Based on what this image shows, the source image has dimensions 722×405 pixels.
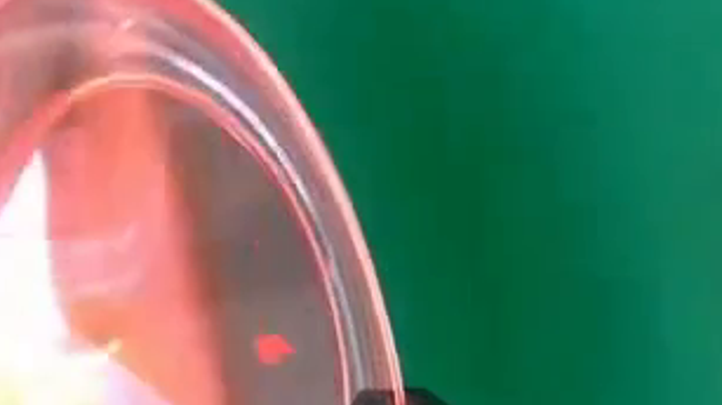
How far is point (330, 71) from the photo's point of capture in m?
0.394

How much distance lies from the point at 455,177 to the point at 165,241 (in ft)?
0.653

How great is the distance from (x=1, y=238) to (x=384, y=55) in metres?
0.227

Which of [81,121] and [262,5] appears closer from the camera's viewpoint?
[81,121]

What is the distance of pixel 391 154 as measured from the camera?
1.202 ft

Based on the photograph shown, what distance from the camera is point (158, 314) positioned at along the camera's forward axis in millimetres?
160

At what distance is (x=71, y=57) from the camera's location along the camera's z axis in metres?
0.166

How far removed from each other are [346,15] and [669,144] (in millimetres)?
175

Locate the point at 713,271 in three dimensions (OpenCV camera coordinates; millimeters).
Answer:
(121, 24, 264)

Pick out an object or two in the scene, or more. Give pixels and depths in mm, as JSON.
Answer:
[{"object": "small translucent pink plate", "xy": [123, 335], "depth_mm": 163}]

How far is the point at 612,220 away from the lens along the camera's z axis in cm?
29.0

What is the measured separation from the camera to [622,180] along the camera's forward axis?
0.288 meters

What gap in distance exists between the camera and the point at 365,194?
1.239ft

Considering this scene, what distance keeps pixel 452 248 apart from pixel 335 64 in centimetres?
11.5

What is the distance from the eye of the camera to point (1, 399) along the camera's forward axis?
17.4 cm

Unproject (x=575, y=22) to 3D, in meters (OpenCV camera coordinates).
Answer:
(0.081, -0.067, 0.302)

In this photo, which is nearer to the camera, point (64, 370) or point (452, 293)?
point (64, 370)

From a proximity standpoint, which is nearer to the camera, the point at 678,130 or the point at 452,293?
the point at 678,130
